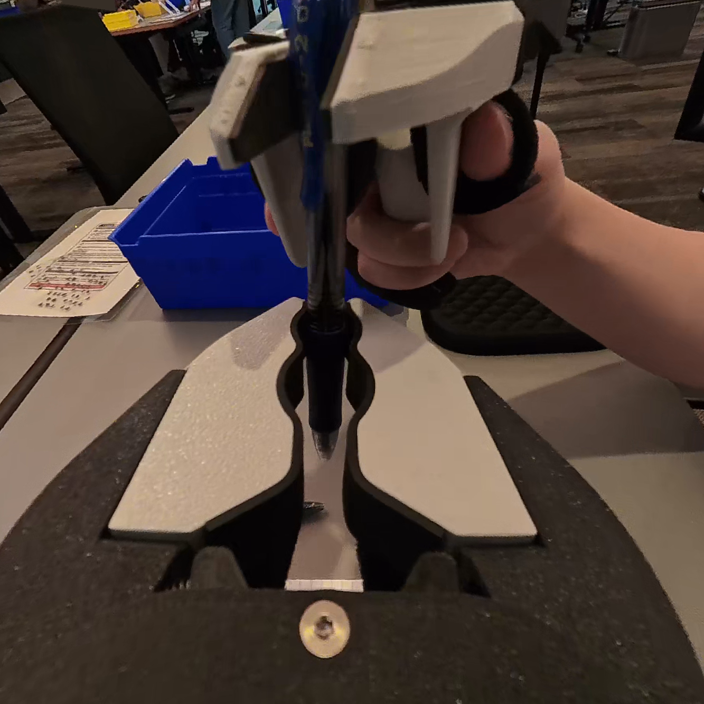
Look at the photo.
**Question:** In the actual world, point [356, 135] is how far from the grey tabletop located at [86, 377]? Give it in cm.
**Answer:** Point [356, 135] and the grey tabletop located at [86, 377] are 44.3 cm apart.

**Question:** Which is nearer to the camera, would you say: the grey tabletop located at [86, 377] or point [489, 261]?
**Answer:** Between point [489, 261] and the grey tabletop located at [86, 377], the nearer to the camera turns out to be point [489, 261].

**Question:** how far away is point [643, 432] from the camera in this shot
Give it in cm.
**Answer:** Point [643, 432] lies at roughly 32.8 cm from the camera.

**Question:** Which one is more in the foreground, point [299, 579] or point [190, 494]?
**Answer:** Looking at point [299, 579] and point [190, 494], what sits nearer the lens is point [190, 494].

